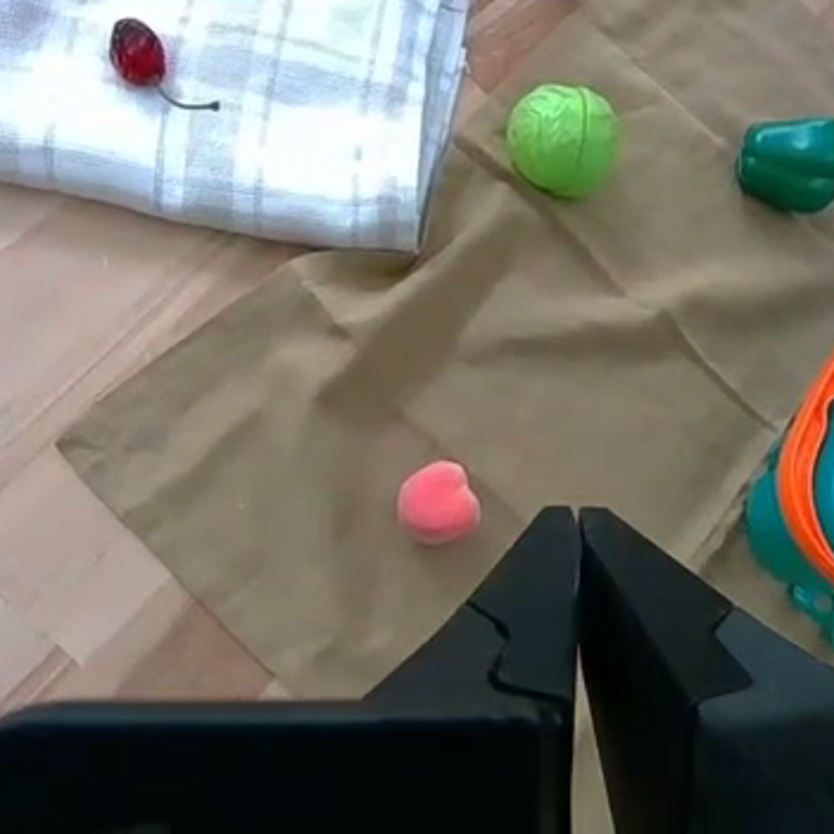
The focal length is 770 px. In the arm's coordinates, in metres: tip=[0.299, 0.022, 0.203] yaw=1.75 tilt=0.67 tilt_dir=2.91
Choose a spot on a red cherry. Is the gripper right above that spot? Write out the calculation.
Red cherry: pixel (136, 51)
Where the gripper would land: (386, 590)
Gap right in the image ≈ -0.109 m
Gap up in the image ≈ 0.200 m
Image right, in the arm's axes = (cos(yaw), sin(yaw)) = (cos(1.75), sin(1.75)) = (-0.178, 0.984)
Image up, in the arm's axes = (-sin(yaw), cos(yaw)) = (-0.984, -0.178)
Move = gap right · image right + gap up · image up = -0.109 · (-0.178, 0.984) + 0.200 · (-0.984, -0.178) = (-0.177, -0.143) m
New position = tip + move = (0.299, 0.022) + (-0.177, -0.143) = (0.122, -0.121) m
Distance to move = √((-0.177)² + (-0.143)²) = 0.228 m
Lined up (within 0.02 m)? 0.228 ≥ 0.02, so no
